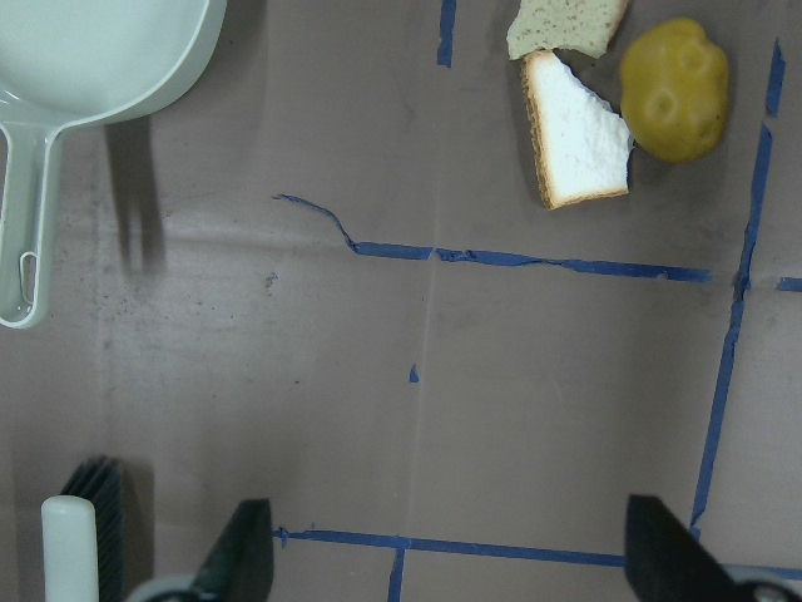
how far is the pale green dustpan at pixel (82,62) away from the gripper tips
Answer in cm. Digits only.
42.7

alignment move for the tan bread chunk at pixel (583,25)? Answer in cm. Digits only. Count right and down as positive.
[11.1, -21.9]

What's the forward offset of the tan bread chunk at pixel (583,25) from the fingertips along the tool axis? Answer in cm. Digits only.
26.7

